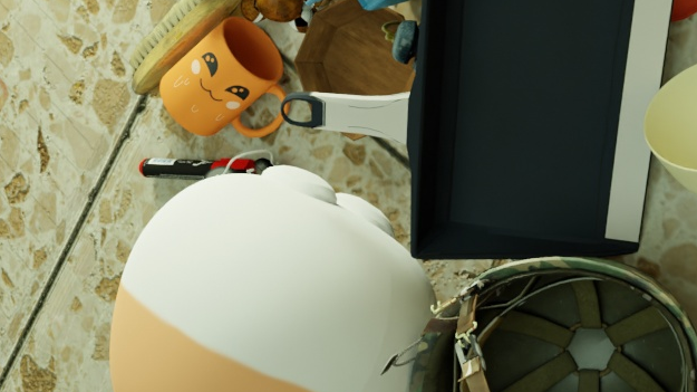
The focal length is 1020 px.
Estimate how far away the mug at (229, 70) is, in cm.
99.7
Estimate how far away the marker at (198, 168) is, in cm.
105.2
